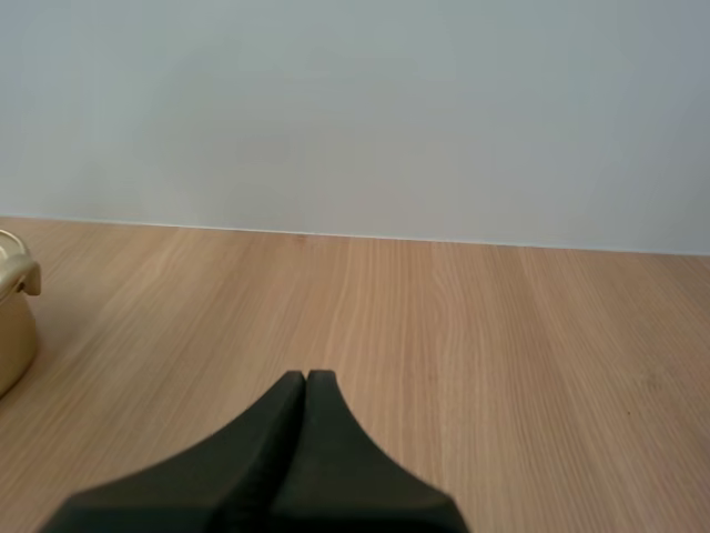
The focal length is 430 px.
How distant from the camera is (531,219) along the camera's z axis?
0.409 meters

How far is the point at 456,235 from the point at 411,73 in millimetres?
159

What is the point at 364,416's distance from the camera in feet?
0.858

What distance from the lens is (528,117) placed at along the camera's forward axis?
1.169ft

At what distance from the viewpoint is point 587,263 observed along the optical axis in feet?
1.315

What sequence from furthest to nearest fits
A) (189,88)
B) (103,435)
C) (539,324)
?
(189,88)
(539,324)
(103,435)

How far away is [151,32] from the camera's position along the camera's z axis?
1.154 ft

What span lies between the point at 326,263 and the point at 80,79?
275 mm

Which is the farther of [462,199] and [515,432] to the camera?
[462,199]

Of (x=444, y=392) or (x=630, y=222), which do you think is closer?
(x=444, y=392)

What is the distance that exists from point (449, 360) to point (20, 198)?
483 mm

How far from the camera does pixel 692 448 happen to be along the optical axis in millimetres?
244

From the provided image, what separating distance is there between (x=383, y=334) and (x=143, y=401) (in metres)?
0.167

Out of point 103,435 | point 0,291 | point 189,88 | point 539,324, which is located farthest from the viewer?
point 189,88

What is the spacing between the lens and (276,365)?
0.297 meters

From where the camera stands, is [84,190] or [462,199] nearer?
[462,199]

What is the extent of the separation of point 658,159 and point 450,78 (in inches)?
7.58

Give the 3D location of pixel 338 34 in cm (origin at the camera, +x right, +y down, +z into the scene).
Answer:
(-1.5, -18.6, 33.7)

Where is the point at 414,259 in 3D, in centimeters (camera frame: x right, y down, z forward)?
(5.4, -1.1, 40.9)

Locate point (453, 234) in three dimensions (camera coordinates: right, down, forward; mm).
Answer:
(95, -36, 429)

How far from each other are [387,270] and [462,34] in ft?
0.654

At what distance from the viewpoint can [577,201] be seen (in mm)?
394

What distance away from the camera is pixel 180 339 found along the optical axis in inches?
12.50
